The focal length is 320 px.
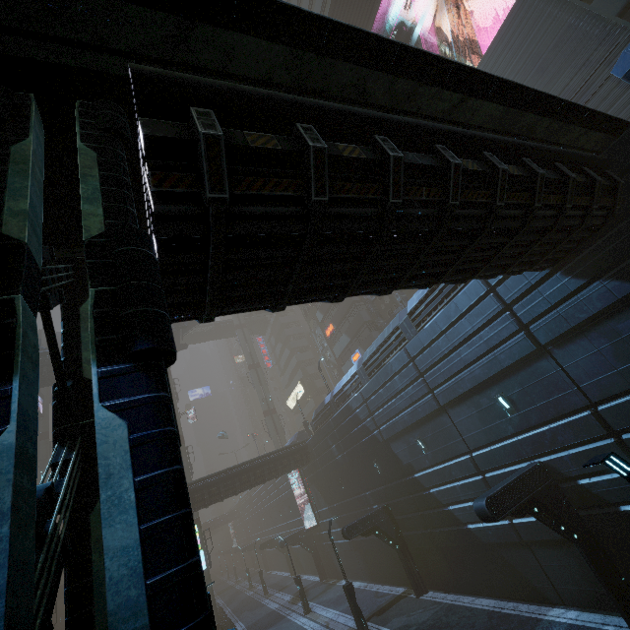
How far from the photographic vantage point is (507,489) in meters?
10.8

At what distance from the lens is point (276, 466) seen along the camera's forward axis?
29.7 meters

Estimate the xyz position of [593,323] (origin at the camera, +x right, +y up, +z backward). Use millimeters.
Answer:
(8945, -269, -10133)

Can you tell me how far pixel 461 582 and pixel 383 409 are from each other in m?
9.43

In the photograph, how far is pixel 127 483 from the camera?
179cm

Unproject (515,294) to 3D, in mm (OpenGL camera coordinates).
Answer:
(7572, 763, -11906)

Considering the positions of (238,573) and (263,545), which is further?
(238,573)

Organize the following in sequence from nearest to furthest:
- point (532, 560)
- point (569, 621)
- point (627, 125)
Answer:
point (627, 125) → point (569, 621) → point (532, 560)

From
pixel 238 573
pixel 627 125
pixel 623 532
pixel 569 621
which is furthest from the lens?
pixel 238 573

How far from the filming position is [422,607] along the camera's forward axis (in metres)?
17.3

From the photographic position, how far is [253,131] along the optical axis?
4.19 m

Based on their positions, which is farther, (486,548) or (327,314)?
(327,314)

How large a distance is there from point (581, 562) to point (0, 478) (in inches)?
673

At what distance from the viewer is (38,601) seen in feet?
7.14

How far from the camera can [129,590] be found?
1549 mm

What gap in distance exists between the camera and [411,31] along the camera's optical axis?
4547cm

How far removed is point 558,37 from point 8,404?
28.5 m

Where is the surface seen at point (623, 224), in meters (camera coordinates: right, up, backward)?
(8.82, 2.58, -9.01)

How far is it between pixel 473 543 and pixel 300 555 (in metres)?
32.2

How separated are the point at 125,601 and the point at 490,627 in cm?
1832

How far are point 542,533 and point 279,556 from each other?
48755 millimetres

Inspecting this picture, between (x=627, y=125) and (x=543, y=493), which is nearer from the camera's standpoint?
(x=627, y=125)

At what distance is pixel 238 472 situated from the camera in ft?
92.5
